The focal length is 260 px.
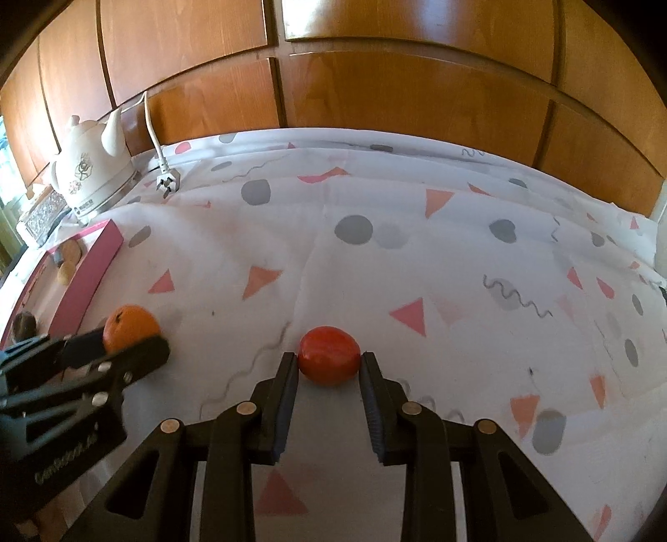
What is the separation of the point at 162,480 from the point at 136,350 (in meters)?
0.084

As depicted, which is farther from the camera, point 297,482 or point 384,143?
point 384,143

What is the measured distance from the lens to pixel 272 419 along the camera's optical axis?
0.073 meters

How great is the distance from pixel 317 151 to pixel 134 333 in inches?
10.76

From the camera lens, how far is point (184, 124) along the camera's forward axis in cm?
31.5

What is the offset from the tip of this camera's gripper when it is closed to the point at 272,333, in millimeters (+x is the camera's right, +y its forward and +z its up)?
(-32, 14, 12)

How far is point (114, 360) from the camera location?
0.087 metres

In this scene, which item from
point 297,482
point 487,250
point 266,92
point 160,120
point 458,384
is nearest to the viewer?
point 297,482

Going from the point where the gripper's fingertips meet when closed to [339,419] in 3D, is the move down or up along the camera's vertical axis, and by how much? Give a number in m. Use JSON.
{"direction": "down", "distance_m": 0.025}

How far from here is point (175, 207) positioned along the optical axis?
0.707ft

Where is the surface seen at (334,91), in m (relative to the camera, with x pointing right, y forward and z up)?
(0.009, 0.259, 0.259)

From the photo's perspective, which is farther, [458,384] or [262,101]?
[262,101]

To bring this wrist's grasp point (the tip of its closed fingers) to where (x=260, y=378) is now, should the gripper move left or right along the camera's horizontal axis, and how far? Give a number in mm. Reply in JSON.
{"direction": "left", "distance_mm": 36}

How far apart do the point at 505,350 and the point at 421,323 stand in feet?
0.194

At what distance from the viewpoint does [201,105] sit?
288 millimetres

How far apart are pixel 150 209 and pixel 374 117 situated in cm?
29.5

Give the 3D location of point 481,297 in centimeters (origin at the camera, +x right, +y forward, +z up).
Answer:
(10.5, 15.2, -0.4)

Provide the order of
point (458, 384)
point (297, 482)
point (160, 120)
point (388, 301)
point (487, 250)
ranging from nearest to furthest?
point (297, 482) → point (458, 384) → point (388, 301) → point (487, 250) → point (160, 120)

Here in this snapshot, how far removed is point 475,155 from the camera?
25.7cm

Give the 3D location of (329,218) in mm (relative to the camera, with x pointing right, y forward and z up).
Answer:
(2, 205, 60)

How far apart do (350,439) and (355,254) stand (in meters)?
0.121

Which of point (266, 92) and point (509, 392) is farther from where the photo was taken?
point (266, 92)

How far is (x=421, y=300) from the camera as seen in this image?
6.06 inches

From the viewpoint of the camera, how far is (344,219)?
203 millimetres

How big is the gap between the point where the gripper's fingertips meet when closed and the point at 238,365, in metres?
0.050

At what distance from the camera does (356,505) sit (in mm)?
84

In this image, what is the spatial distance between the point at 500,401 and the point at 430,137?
317mm
